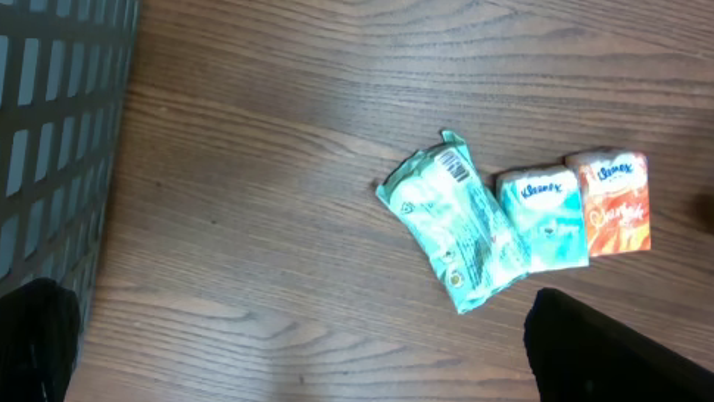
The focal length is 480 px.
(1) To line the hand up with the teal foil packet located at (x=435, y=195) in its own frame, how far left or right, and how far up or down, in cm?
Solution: right by 10.2 cm; down by 12.2 cm
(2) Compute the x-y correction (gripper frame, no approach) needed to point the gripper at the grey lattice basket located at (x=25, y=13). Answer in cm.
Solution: left by 9.7 cm; up by 3.8 cm
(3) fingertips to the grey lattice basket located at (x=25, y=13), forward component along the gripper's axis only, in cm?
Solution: 10.1 cm
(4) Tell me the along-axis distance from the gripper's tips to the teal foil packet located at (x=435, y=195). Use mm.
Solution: 233 mm
